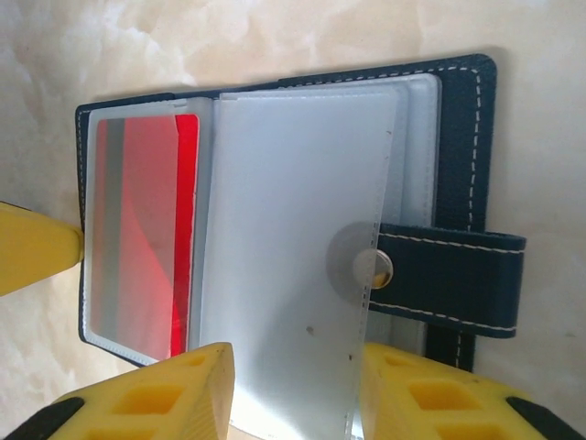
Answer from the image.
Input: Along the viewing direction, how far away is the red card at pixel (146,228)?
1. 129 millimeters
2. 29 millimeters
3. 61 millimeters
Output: 1. 129 millimeters
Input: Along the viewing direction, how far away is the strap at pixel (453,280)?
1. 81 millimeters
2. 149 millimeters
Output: 1. 81 millimeters
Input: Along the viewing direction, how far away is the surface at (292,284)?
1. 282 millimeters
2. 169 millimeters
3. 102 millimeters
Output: 3. 102 millimeters
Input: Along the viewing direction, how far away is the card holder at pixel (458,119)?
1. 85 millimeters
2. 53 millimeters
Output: 1. 85 millimeters
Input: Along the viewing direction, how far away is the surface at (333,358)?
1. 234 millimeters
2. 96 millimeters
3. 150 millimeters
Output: 2. 96 millimeters
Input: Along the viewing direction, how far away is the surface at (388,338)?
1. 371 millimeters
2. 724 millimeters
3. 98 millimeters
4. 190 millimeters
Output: 3. 98 millimeters
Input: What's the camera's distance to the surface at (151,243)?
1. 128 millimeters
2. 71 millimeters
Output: 1. 128 millimeters
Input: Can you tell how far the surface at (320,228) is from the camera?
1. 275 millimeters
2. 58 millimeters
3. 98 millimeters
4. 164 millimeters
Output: 3. 98 millimeters
